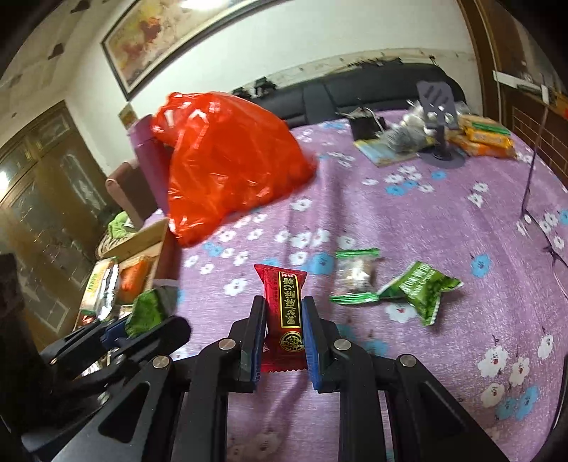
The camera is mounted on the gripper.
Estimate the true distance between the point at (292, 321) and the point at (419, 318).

Around 10.4 centimetres.

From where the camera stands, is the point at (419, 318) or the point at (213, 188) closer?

That's the point at (419, 318).

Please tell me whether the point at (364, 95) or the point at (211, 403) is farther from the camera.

Probably the point at (364, 95).

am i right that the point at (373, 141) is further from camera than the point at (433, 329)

Yep

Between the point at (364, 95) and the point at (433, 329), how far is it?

Close to 138.3 centimetres.

